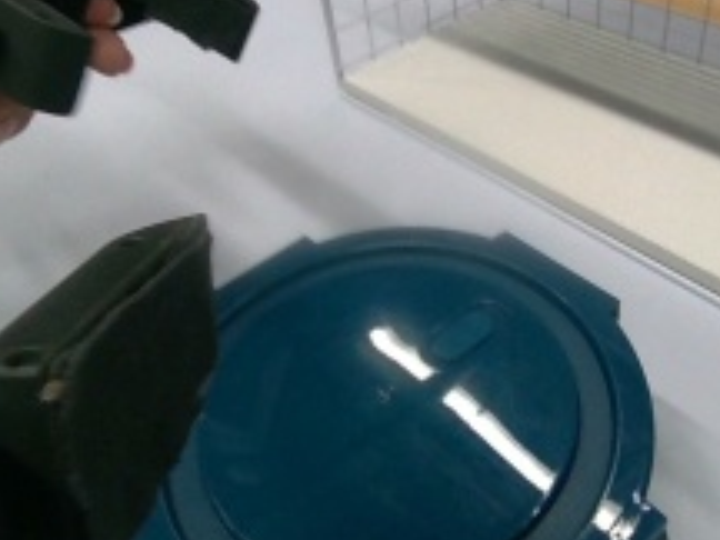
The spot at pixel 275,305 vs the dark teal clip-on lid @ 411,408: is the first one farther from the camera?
Yes
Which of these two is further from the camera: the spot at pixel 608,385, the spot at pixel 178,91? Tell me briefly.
Probably the spot at pixel 178,91.
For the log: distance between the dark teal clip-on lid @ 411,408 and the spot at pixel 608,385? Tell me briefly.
Around 5.6 centimetres.
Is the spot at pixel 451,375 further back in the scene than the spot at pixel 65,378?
Yes
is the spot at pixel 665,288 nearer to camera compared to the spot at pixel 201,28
No
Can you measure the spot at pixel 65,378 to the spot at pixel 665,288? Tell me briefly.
About 29.4 centimetres.
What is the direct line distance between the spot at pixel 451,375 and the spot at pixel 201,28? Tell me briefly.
roughly 15.7 centimetres
